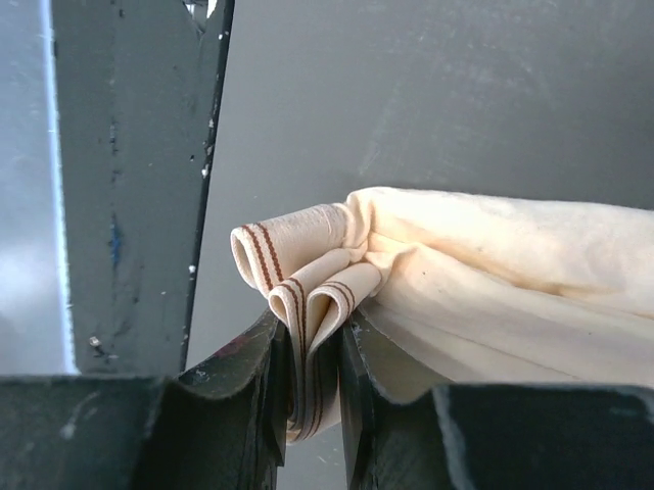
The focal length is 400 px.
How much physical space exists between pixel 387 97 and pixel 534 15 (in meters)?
0.04

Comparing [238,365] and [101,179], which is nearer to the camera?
[238,365]

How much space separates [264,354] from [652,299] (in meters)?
0.09

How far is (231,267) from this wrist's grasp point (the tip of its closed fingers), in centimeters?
6.0

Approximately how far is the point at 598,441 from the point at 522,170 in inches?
3.76

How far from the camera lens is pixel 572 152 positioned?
0.10 m

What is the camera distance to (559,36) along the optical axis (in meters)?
0.10

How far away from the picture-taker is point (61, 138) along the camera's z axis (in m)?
0.23

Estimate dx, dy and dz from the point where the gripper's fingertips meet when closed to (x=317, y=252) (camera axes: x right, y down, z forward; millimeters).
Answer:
(1, -19, -18)

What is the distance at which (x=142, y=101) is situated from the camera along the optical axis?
0.19 meters

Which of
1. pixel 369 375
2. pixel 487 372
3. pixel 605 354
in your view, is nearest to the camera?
pixel 369 375

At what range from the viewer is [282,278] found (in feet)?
0.41

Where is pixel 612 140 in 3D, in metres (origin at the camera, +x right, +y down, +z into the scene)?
(0.072, -0.027, 0.099)

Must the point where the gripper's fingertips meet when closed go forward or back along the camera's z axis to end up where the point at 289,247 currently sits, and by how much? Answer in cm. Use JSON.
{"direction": "back", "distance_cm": 2.3}

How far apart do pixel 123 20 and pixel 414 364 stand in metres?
0.19

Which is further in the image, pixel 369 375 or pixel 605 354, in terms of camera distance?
pixel 605 354

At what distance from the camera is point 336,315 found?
0.12 metres

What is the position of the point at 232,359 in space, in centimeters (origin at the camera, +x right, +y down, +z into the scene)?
(-2.0, 2.4, 8.6)

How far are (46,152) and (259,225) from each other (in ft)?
0.65

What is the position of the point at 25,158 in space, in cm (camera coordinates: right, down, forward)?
(-19.8, -5.9, 25.9)

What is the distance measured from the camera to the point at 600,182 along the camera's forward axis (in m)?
0.10

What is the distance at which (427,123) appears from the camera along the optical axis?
4.84 inches

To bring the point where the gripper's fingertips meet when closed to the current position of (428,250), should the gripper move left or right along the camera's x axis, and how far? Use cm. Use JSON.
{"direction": "right", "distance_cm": 3.5}

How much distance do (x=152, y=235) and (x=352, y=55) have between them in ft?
0.47

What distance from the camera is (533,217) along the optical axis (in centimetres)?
10.7

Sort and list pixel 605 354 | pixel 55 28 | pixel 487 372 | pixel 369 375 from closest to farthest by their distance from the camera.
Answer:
pixel 369 375
pixel 605 354
pixel 487 372
pixel 55 28

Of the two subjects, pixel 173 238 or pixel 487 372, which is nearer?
pixel 487 372
